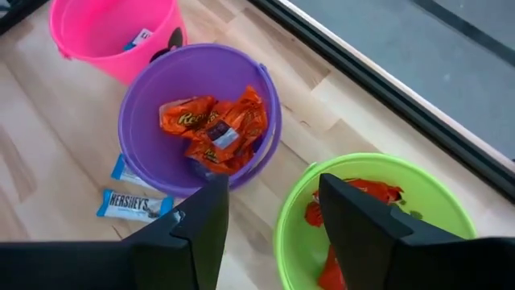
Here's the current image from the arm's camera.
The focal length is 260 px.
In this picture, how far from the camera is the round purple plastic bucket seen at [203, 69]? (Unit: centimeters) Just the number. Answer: 28.6
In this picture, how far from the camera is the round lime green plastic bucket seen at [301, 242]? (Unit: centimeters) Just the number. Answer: 30.0
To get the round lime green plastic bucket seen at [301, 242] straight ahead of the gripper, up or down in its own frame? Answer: down
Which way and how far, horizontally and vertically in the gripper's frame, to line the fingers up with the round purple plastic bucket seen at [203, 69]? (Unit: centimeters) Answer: left 6.8 and up 3.1
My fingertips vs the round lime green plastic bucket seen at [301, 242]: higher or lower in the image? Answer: higher
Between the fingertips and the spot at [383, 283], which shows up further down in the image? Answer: the spot at [383, 283]
